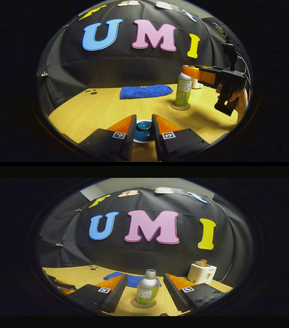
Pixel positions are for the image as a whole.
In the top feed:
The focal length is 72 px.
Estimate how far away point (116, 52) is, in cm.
44.2
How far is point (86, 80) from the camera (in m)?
0.481
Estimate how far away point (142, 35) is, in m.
0.421
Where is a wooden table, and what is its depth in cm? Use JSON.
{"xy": [95, 108], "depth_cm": 26.0}
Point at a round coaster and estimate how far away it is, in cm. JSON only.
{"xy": [180, 106], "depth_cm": 26.8}
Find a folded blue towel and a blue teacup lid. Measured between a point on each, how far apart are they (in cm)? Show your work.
Folded blue towel: at (145, 91), depth ≈ 43.3 cm
Blue teacup lid: at (144, 129), depth ≈ 10.1 cm
Offset across the image ≈ 3.2 cm
Depth offset = 43.3 − 10.1 = 33.2 cm
Distance = √(offset across the image² + depth offset²) = √(3.2² + 33.2²) = 33.4 cm
